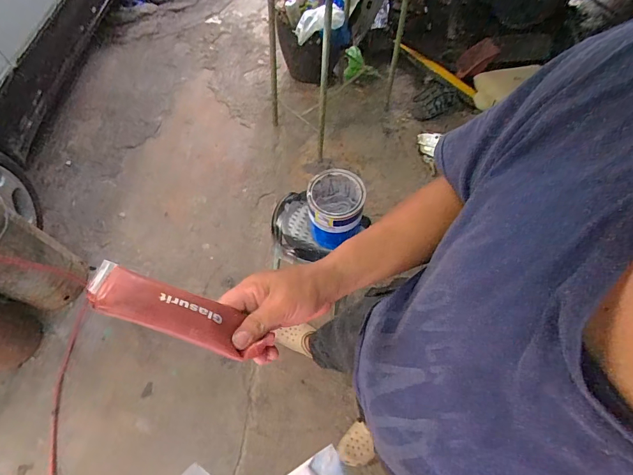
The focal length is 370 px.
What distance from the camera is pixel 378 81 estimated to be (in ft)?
6.940

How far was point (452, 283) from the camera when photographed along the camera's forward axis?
336 millimetres

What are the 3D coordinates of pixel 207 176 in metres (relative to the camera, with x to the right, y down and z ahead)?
(-0.535, -0.299, 1.806)

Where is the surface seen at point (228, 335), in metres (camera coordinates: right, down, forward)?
(-0.082, 0.092, 0.345)

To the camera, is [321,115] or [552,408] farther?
[321,115]

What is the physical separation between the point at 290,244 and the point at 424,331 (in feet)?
2.773

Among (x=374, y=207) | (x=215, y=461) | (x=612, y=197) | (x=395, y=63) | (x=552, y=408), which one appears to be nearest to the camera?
(x=612, y=197)

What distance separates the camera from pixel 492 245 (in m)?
0.296

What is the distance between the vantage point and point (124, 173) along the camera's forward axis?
1.897m

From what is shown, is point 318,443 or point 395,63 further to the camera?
point 395,63

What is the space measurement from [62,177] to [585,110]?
2159mm

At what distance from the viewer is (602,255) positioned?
0.711 ft

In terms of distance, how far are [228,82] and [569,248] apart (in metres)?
2.256

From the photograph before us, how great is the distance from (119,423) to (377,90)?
1991 mm

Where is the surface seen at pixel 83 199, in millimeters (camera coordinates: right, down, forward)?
(-1162, -190, 1837)

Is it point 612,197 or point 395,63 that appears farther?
point 395,63

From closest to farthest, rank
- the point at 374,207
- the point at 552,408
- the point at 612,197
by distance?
the point at 612,197, the point at 552,408, the point at 374,207

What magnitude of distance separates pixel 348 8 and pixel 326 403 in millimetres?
1778

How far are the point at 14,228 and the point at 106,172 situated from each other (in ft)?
2.383

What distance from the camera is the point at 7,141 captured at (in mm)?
1539

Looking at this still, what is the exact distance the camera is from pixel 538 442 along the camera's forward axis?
0.834 feet

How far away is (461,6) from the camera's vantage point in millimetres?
2118

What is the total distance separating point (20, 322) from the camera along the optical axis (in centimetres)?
137.0
